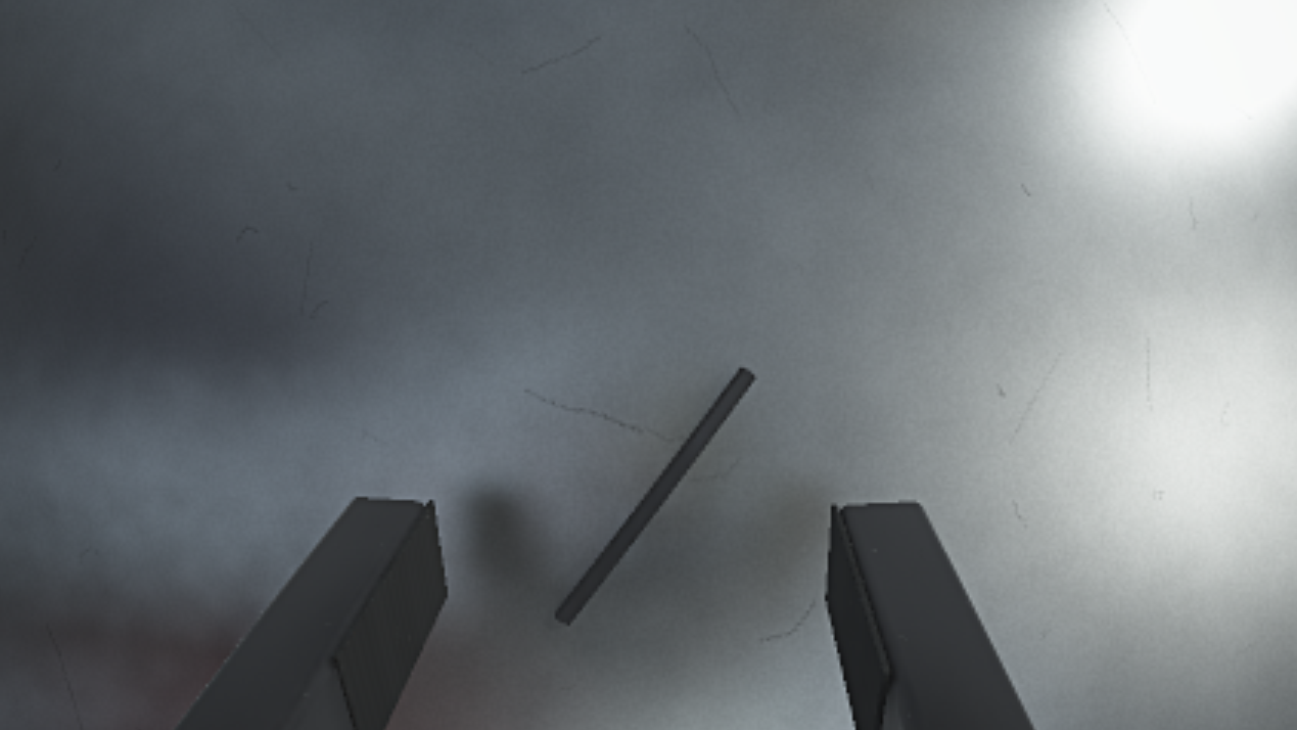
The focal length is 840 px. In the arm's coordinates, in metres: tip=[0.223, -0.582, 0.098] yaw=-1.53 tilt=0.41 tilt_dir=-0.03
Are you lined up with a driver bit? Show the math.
Driver bit: at (654, 498)
Where the gripper would land: (640, 533)
Offset right in the image ~ 0.002 m
Offset up in the image ~ 0.006 m
Image right, in the arm's axes = (cos(yaw), sin(yaw)) = (cos(-1.53), sin(-1.53)) = (0.041, -0.999)
Image up, in the arm's axes = (-sin(yaw), cos(yaw)) = (0.999, 0.041)
Move = offset right * image right + offset up * image up = 0.002 * (0.041, -0.999) + 0.006 * (0.999, 0.041) = (0.006, -0.002) m
Target = tip + move = (0.223, -0.582) + (0.006, -0.002) = (0.229, -0.584) m
Distance to move = sqrt(0.006**2 + (-0.002)**2) = 0.006 m
Lined up (within 0.02 m)? 0.006 < 0.02, so yes
